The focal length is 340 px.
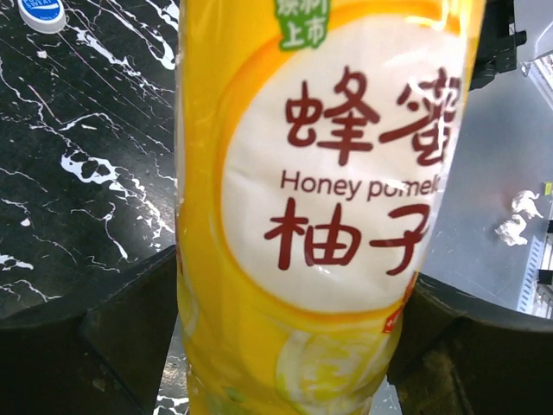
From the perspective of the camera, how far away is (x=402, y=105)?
6.6cm

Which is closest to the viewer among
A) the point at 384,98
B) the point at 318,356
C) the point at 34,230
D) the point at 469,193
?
the point at 384,98

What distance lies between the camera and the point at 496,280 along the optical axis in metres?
0.576

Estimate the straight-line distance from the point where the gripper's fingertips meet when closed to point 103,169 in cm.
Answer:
21.1

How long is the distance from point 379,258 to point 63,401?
7.3 centimetres

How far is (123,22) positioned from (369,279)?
1.095 ft

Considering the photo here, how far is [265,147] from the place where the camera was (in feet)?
0.212

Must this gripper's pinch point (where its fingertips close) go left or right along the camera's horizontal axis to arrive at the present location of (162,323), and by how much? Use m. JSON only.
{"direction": "left", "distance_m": 0.039}

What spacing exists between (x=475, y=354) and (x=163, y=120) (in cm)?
31.1

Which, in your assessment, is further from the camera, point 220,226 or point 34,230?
point 34,230

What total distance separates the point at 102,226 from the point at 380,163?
0.279 meters

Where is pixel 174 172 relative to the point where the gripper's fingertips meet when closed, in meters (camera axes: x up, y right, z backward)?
(0.055, -0.095, -0.170)

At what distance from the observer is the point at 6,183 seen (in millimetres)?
255

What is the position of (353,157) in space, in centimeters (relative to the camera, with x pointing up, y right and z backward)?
(1.0, 1.5, -6.5)

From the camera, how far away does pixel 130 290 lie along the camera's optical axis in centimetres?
9.4

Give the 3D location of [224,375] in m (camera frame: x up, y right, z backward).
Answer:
(-0.046, -0.015, -0.094)

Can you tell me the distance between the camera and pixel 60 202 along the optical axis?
0.892 feet

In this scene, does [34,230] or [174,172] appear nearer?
[34,230]

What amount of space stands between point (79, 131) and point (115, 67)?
6.7cm

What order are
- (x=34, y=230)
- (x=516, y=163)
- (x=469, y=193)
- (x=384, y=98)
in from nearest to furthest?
(x=384, y=98), (x=34, y=230), (x=469, y=193), (x=516, y=163)

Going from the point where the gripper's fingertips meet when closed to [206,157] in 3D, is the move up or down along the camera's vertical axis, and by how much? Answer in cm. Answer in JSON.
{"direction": "up", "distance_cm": 3.0}

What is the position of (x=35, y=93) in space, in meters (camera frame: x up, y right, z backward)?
(0.094, -0.194, -0.267)

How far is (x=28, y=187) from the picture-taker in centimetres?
26.2

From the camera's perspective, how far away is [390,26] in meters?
0.062

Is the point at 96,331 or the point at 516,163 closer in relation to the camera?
the point at 96,331

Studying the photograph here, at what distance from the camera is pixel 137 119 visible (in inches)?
11.99

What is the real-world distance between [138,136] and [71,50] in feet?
0.282
